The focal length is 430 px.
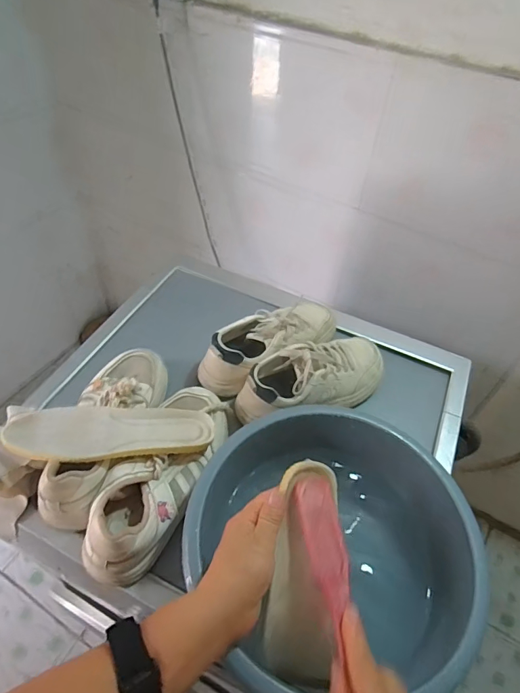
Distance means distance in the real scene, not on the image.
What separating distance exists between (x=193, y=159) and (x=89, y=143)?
66.0cm

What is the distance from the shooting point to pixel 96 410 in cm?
54.7

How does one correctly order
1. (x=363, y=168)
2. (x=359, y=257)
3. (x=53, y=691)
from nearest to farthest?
(x=53, y=691)
(x=363, y=168)
(x=359, y=257)

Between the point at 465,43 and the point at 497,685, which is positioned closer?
the point at 465,43

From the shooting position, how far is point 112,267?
1.774 m

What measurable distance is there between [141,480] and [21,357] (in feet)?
4.476

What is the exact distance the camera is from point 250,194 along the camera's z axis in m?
1.066

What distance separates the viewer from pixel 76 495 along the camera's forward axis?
0.488m

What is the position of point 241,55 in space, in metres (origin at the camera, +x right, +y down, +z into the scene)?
(-0.039, -0.607, 0.902)

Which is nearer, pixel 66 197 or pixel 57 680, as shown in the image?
pixel 57 680

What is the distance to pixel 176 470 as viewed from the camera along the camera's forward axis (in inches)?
20.61

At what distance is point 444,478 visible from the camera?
0.487m

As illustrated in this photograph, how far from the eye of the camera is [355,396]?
66.1cm

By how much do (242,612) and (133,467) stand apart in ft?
0.708

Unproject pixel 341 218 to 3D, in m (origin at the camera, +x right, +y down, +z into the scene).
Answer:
(0.192, -0.303, 1.019)

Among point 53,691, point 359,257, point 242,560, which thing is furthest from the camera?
point 359,257

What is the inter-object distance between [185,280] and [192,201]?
0.382 m

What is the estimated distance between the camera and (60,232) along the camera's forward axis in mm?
1563

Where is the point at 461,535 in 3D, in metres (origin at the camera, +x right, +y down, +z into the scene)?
(0.212, 0.199, 0.454)

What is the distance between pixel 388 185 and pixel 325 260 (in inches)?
9.50

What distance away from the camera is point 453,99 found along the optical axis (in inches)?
30.19

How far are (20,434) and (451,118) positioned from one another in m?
0.864
